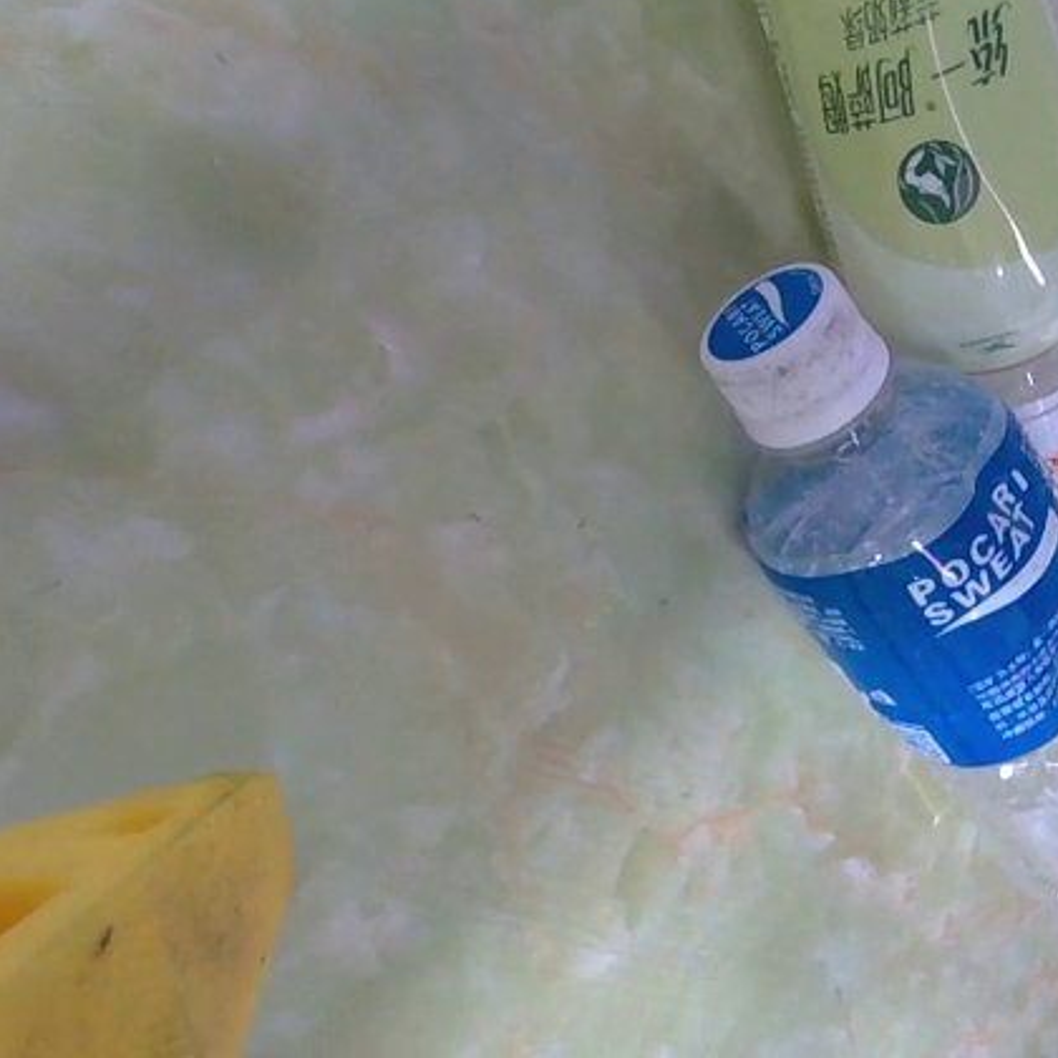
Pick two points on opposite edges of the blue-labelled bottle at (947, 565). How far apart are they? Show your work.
Actual size: about 5.6 cm
Edges: (829, 654), (1051, 489)
Apparent size = sqrt((1051 - 829)^2 + (654 - 489)^2) = 277 px
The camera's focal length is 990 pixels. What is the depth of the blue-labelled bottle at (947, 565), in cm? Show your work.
Distance = focal length * actual size / apparent size = 990 * 5.6 / 277 = 20.0 cm
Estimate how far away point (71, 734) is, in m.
0.129
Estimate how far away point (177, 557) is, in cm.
13.8
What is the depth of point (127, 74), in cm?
13.2
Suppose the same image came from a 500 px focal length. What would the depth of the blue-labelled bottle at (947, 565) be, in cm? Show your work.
Distance = focal length * actual size / apparent size = 500 * 5.6 / 277 = 10.1 cm
